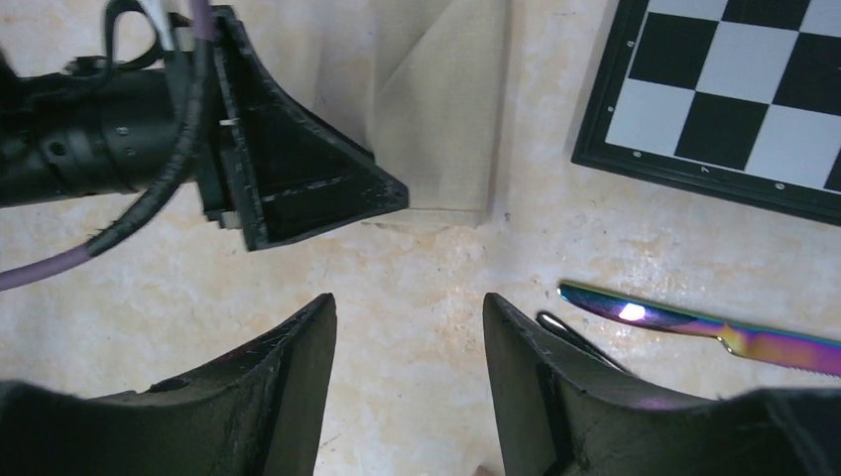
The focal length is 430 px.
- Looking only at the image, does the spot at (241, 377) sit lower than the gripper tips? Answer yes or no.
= yes
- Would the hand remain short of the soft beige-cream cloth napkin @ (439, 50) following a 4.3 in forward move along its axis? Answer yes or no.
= yes
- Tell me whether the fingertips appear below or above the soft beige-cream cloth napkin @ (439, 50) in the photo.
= below
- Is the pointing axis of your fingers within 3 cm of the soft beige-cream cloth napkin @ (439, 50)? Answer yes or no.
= yes
